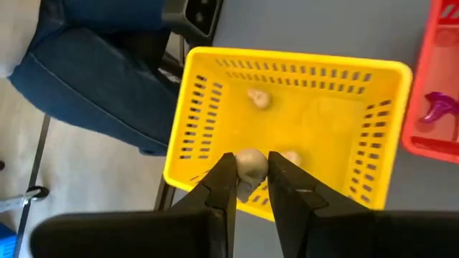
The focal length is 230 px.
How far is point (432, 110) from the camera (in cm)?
16.9
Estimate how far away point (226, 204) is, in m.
0.063
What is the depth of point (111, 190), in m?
1.310
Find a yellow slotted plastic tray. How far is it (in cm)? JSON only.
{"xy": [208, 93], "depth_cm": 21.4}
